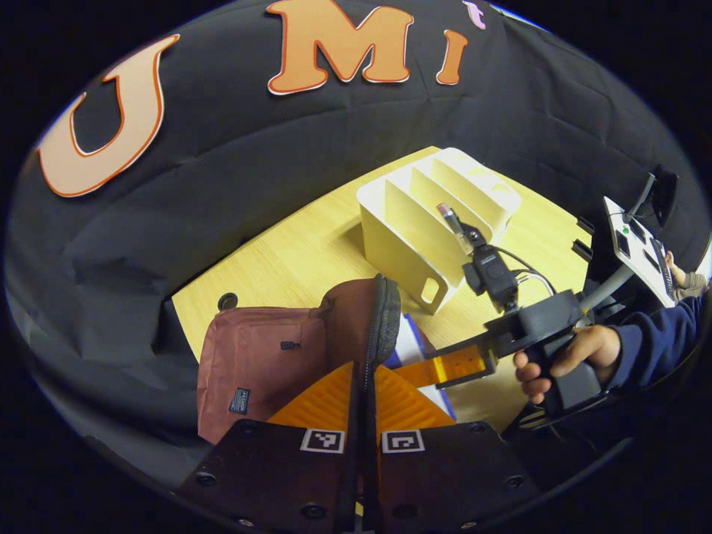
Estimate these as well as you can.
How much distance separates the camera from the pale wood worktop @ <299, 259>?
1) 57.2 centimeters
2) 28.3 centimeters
1
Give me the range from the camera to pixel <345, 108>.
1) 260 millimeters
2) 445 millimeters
2
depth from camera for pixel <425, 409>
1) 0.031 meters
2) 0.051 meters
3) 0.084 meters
3
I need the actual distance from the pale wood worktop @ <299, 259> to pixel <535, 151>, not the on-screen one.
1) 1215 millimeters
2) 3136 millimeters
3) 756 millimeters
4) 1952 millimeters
1
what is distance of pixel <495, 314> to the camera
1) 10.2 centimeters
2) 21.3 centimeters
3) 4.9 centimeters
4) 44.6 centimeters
4
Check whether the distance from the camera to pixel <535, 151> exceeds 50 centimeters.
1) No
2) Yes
2
